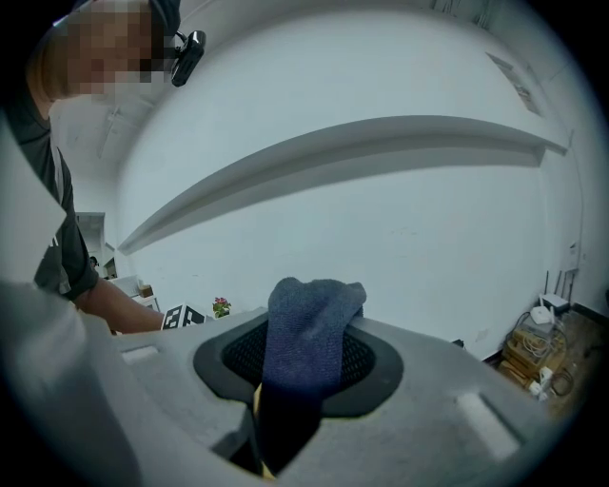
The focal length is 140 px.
the spot at x=241, y=119 z distance from camera ... 51.1cm.
excess range of the spot at x=299, y=188 relative to the cloth at x=313, y=313 ... 54.8cm.
distance from camera to the spot at x=210, y=331 ... 6.1cm.
the spot at x=269, y=109 range from camera ... 47.3cm.
the spot at x=249, y=320 depth from viewpoint ... 8.0cm.
